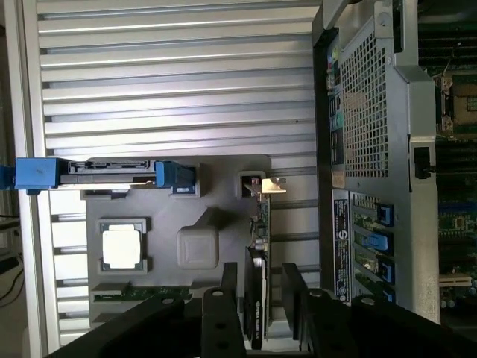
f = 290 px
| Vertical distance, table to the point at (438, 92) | 2.3 centimeters |
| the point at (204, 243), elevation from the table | 14.5 centimeters |
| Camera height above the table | 35.0 centimeters |
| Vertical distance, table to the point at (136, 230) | 2.1 centimeters |
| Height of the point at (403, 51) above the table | 15.5 centimeters |
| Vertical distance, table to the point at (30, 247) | 0.0 centimeters |
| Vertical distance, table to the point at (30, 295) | 0.0 centimeters |
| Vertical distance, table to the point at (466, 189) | 2.2 centimeters |
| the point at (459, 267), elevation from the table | 2.2 centimeters |
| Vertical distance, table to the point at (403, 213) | 16.3 centimeters |
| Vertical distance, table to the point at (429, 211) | 17.1 centimeters |
